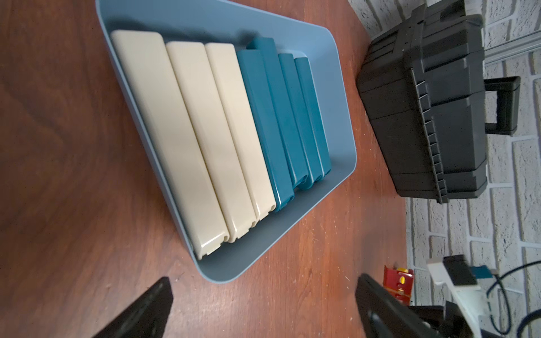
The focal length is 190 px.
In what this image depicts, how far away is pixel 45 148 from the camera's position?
10.6 centimetres

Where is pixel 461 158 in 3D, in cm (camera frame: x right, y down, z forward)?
(41.9, -2.8, 40.8)

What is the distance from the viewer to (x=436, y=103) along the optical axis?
0.35 metres

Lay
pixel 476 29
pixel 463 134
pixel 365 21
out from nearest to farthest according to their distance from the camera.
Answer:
1. pixel 476 29
2. pixel 463 134
3. pixel 365 21

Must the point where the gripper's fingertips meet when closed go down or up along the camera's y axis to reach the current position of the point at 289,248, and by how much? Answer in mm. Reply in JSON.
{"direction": "down", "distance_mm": 41}

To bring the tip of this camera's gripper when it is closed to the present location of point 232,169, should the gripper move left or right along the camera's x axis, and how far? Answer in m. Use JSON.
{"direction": "left", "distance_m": 0.028}

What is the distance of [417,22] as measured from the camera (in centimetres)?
36.2

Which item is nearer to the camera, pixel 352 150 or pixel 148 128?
pixel 148 128

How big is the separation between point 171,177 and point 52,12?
11.2cm

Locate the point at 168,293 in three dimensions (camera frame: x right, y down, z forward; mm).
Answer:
(-47, 54, 90)

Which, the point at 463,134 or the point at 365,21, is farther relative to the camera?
the point at 365,21

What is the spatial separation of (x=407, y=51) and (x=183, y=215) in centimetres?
42.4

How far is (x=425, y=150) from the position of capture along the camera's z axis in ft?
1.40

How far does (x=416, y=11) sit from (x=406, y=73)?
6.47 inches

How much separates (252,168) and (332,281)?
0.25 m

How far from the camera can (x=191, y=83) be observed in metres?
0.13

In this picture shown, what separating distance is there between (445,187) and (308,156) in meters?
0.48

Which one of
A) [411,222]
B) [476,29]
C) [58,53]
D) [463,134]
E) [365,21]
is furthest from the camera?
[411,222]

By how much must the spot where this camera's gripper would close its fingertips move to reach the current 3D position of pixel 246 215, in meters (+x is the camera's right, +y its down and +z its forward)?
(-0.017, -0.016, 0.063)

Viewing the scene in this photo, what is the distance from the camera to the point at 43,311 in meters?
0.10

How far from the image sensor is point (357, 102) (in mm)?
406

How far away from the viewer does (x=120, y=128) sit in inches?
5.10

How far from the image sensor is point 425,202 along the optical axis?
0.65 metres

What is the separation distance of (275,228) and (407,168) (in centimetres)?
47.5

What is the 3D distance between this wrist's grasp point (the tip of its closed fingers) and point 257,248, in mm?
66

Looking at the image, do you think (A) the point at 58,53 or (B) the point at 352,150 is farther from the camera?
(B) the point at 352,150

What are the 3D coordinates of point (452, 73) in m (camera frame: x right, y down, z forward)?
(0.307, -0.153, 0.314)
